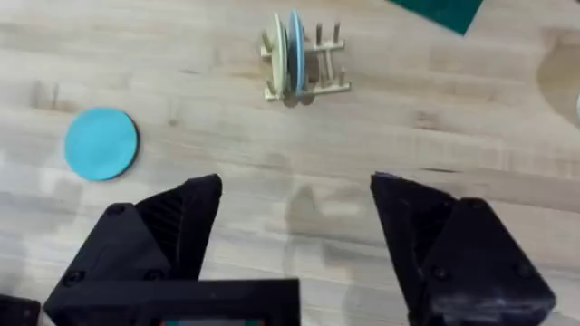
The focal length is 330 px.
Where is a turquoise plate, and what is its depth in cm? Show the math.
Pixel: (102, 143)
Edges: (64, 143), (140, 143)
Apparent size = 140 - 64 = 76 px
True size ≈ 12.1 cm
Distance = focal length · true size / apparent size = 330 · 12.1 / 76 = 52.5 cm
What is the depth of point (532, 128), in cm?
48.1
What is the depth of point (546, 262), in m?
0.457
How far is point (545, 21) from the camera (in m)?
0.502
